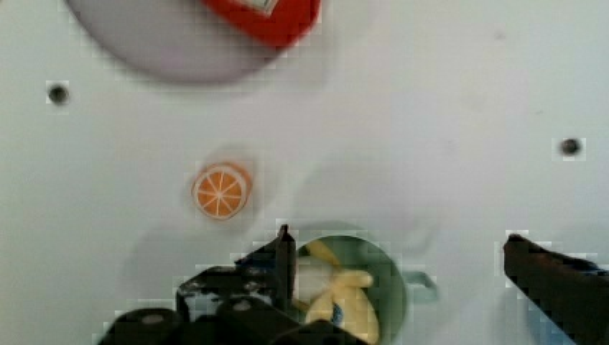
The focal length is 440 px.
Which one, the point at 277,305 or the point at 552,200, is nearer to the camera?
the point at 277,305

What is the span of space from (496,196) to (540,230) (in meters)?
0.05

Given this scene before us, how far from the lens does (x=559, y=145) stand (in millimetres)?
413

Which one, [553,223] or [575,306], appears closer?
[575,306]

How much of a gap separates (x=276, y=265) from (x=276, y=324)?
33mm

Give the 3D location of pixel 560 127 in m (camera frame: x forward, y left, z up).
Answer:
(0.414, -0.231, 0.039)

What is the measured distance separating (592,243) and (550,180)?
0.07 metres

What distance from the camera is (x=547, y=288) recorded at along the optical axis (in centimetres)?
14.4

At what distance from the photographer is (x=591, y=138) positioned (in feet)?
1.35

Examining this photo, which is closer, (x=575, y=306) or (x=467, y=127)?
(x=575, y=306)

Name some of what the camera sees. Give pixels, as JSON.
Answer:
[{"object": "mug", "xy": [391, 276]}]

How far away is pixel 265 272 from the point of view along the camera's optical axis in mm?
122

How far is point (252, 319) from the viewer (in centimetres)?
9.6

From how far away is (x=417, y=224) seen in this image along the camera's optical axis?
0.42 metres

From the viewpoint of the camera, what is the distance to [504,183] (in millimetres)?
414

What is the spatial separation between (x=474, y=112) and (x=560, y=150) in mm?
86

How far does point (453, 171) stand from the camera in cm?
41.7

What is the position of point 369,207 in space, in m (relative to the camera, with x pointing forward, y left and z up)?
(0.419, -0.055, -0.037)
